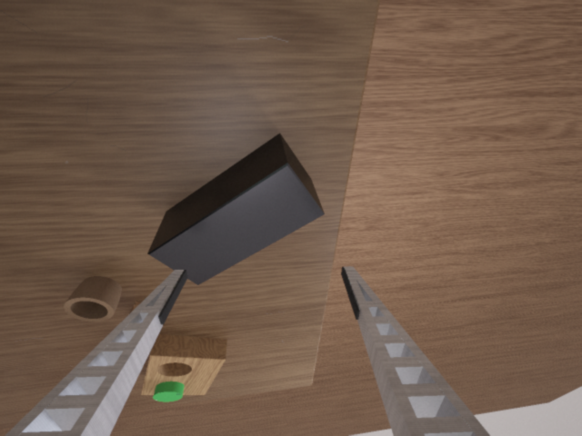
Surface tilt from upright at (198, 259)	90°
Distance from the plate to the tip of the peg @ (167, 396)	1.0 cm
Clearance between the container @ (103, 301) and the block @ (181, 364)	6.7 cm
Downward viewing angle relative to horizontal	51°
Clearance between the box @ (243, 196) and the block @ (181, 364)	14.3 cm
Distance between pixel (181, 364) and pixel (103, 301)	14.7 cm
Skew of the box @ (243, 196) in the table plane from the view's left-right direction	32°
